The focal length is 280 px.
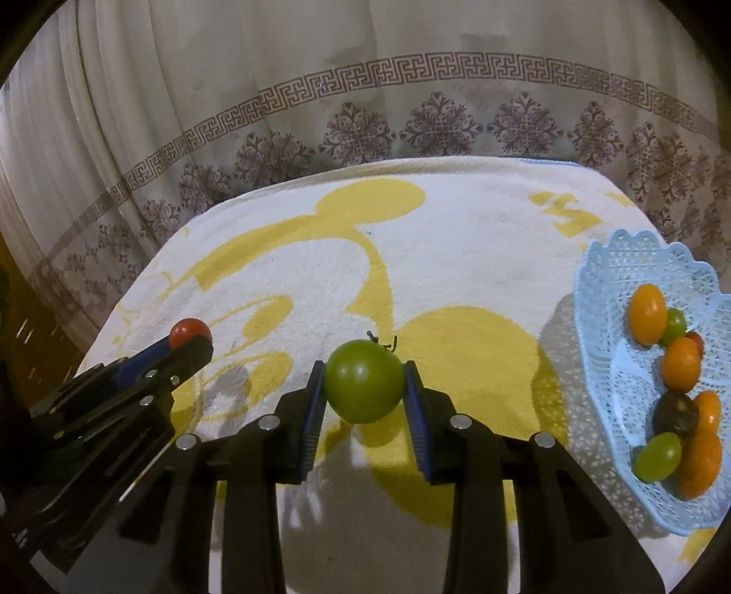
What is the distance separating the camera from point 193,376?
0.718ft

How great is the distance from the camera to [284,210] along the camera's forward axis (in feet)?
1.25

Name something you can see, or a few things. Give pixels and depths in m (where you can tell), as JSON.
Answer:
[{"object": "green tomato", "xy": [363, 386], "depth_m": 0.101}, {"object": "blue basket", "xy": [608, 293]}, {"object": "patterned curtain", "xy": [366, 114], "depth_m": 0.413}]

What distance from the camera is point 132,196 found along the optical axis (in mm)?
456

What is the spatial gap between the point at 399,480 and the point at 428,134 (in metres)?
0.49

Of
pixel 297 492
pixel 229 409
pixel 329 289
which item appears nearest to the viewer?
pixel 297 492

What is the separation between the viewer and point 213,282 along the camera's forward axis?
0.30 metres

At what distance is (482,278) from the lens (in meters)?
0.22

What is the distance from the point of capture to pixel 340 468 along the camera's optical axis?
0.485ft

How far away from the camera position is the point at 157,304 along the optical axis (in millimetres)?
307

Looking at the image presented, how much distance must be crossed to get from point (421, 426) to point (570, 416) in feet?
0.40

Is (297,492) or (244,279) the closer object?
(297,492)

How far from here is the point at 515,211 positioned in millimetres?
259

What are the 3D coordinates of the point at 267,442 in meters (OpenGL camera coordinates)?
(-0.027, -0.040, -0.068)

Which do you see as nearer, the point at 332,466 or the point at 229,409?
the point at 332,466

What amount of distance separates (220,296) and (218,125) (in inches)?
15.56

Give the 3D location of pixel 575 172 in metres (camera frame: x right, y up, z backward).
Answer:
(0.314, 0.188, -0.294)

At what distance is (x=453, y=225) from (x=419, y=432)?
0.24m
